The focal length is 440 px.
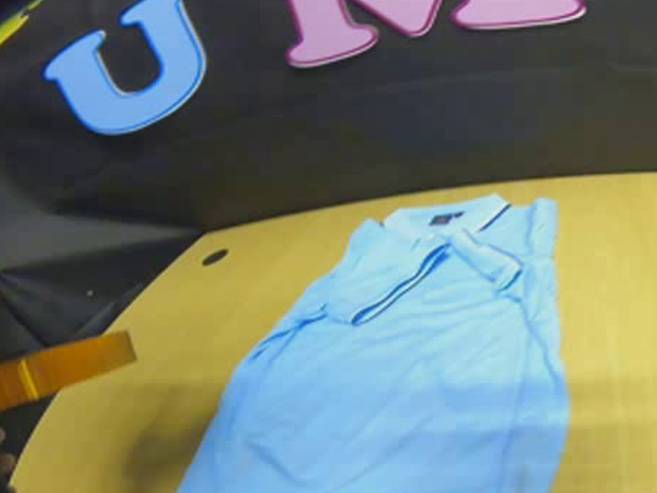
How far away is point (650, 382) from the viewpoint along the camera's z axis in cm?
23.9

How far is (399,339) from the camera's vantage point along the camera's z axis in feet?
1.356

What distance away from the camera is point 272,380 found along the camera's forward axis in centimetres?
42.9

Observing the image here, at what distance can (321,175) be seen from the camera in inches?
30.87

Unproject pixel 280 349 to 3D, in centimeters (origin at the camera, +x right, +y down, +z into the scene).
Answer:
(-5.7, 12.3, 47.5)

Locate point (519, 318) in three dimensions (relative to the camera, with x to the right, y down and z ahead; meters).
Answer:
(0.175, 0.074, 0.369)

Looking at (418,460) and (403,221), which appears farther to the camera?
(403,221)

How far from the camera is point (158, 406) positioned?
489mm

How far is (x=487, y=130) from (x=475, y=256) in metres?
0.251

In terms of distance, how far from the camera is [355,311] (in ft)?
1.604

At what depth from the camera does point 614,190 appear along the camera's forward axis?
1.762ft

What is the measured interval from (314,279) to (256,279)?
0.413ft

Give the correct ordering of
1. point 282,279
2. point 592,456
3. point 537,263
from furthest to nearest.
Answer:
point 282,279 → point 537,263 → point 592,456

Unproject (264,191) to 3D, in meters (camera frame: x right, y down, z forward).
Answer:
(-0.135, -0.126, 0.850)

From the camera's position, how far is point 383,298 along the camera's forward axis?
493 millimetres

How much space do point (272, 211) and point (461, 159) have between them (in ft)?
1.319

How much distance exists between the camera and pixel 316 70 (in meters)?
0.605

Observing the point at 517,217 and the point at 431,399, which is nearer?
the point at 431,399

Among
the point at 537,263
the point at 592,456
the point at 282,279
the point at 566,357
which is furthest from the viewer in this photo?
the point at 282,279

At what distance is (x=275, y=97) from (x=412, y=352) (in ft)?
1.676

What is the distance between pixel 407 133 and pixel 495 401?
0.498 metres

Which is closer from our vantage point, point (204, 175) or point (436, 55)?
point (436, 55)

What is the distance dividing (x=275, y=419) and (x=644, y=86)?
25.02 inches
